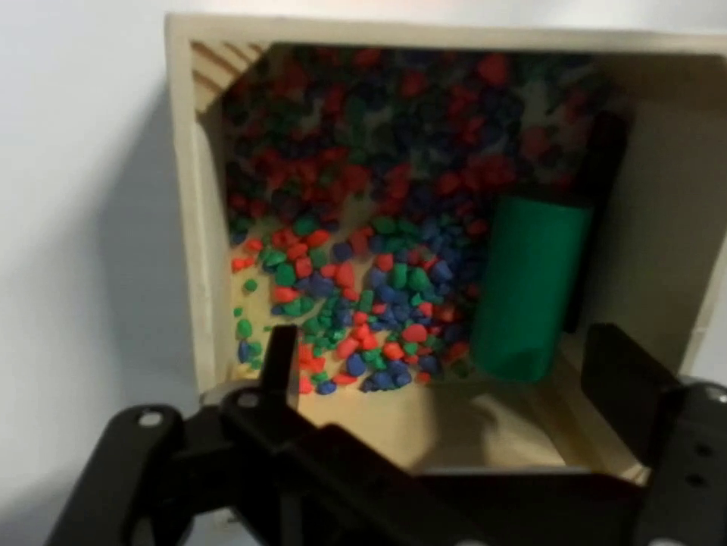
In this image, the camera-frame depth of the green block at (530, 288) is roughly 171 mm.
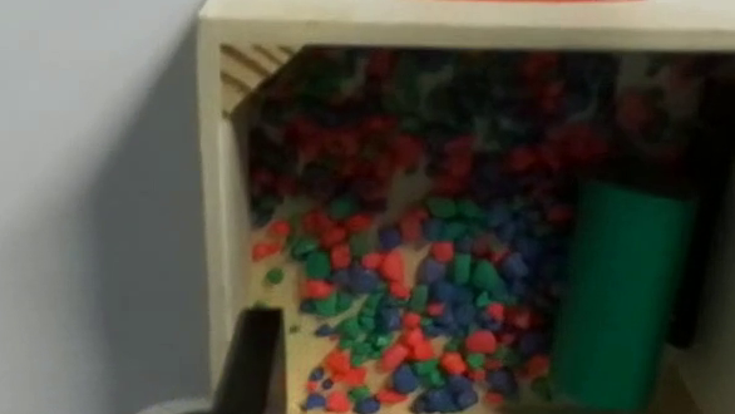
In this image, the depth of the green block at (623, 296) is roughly 226 mm.
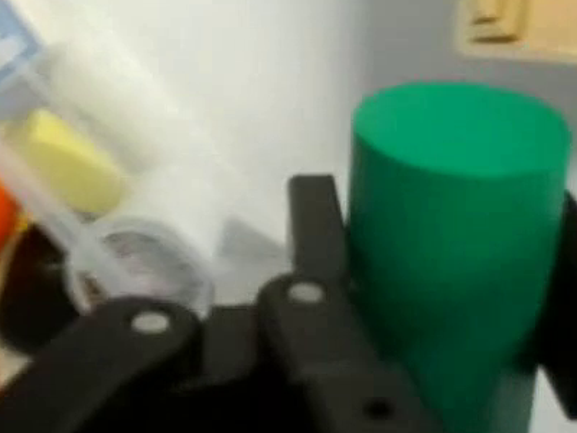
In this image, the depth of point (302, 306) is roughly 125 mm.
